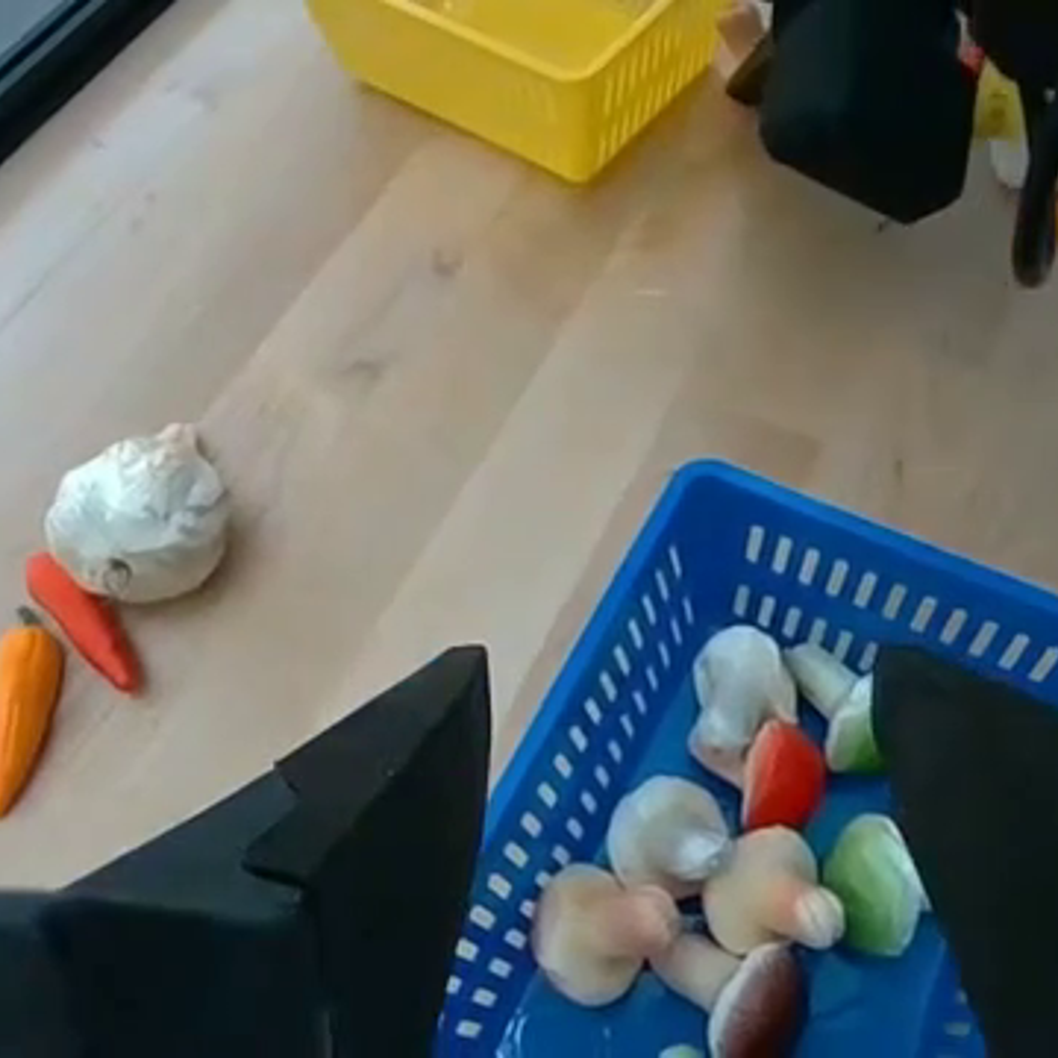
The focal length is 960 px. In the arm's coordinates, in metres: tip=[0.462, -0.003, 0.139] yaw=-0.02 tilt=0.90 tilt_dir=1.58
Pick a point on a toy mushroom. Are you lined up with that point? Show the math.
Toy mushroom: at (606, 924)
Where the gripper would land, going straight down: (660, 900)
Error right in the image ~ -0.012 m
Error up in the image ~ -0.004 m
Image right, in the arm's axes = (cos(yaw), sin(yaw)) = (cos(-0.02), sin(-0.02)) = (1.000, -0.020)
Image up, in the arm's axes = (-sin(yaw), cos(yaw)) = (0.020, 1.000)
Move = error right * image right + error up * image up = -0.012 * (1.000, -0.020) + (-0.004) * (0.020, 1.000) = (-0.012, -0.004) m
Goal = tip + move = (0.462, -0.003) + (-0.012, -0.004) = (0.450, -0.007) m
Length of the move = sqrt((-0.012)**2 + (-0.004)**2) = 0.013 m
Lined up (within 0.02 m)? 0.013 < 0.02, so yes
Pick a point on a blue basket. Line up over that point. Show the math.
Blue basket: at (750, 556)
Where the gripper would land, going straight down: (660, 900)
Error right in the image ~ 0.024 m
Error up in the image ~ 0.078 m
Image right, in the arm's axes = (cos(yaw), sin(yaw)) = (cos(-0.02), sin(-0.02)) = (1.000, -0.020)
Image up, in the arm's axes = (-sin(yaw), cos(yaw)) = (0.020, 1.000)
Move = error right * image right + error up * image up = 0.024 * (1.000, -0.020) + 0.078 * (0.020, 1.000) = (0.026, 0.078) m
Goal = tip + move = (0.462, -0.003) + (0.026, 0.078) = (0.488, 0.075) m
Length of the move = sqrt(0.026**2 + 0.078**2) = 0.082 m
Already lined up (within 0.02 m)? 0.082 >= 0.02, so no
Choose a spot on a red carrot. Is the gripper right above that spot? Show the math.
Red carrot: at (86, 615)
Where the gripper would land, going straight down: (660, 900)
Error right in the image ~ -0.159 m
Error up in the image ~ 0.081 m
Image right, in the arm's axes = (cos(yaw), sin(yaw)) = (cos(-0.02), sin(-0.02)) = (1.000, -0.020)
Image up, in the arm's axes = (-sin(yaw), cos(yaw)) = (0.020, 1.000)
Move = error right * image right + error up * image up = -0.159 * (1.000, -0.020) + 0.081 * (0.020, 1.000) = (-0.157, 0.084) m
Goal = tip + move = (0.462, -0.003) + (-0.157, 0.084) = (0.305, 0.081) m
Length of the move = sqrt((-0.157)**2 + 0.084**2) = 0.178 m
Lined up (within 0.02 m)? 0.178 >= 0.02, so no
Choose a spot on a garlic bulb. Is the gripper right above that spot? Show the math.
Garlic bulb: at (136, 512)
Where the gripper would land, going straight down: (660, 900)
Error right in the image ~ -0.136 m
Error up in the image ~ 0.096 m
Image right, in the arm's axes = (cos(yaw), sin(yaw)) = (cos(-0.02), sin(-0.02)) = (1.000, -0.020)
Image up, in the arm's axes = (-sin(yaw), cos(yaw)) = (0.020, 1.000)
Move = error right * image right + error up * image up = -0.136 * (1.000, -0.020) + 0.096 * (0.020, 1.000) = (-0.134, 0.099) m
Goal = tip + move = (0.462, -0.003) + (-0.134, 0.099) = (0.328, 0.096) m
Length of the move = sqrt((-0.134)**2 + 0.099**2) = 0.167 m
Lined up (within 0.02 m)? 0.167 >= 0.02, so no
